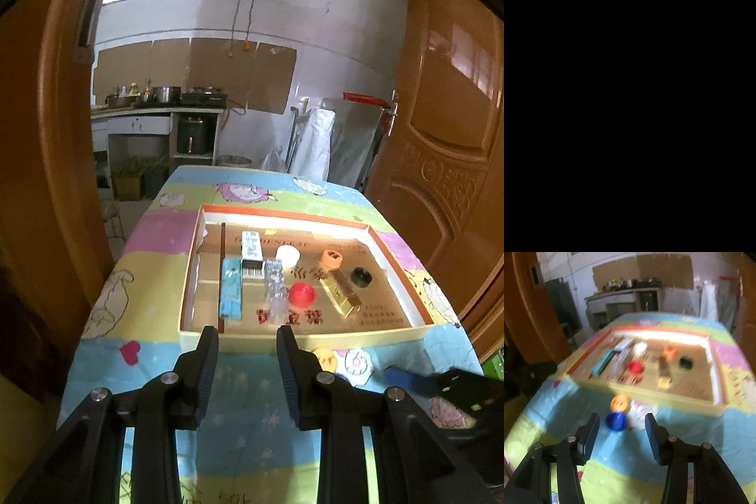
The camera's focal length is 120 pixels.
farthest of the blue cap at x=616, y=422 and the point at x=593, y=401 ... the point at x=593, y=401
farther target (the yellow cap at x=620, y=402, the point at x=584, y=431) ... the yellow cap at x=620, y=402
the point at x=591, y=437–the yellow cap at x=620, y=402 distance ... 9.9 cm
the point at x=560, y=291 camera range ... 174.5 cm
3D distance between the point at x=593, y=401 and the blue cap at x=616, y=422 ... 6.6 cm
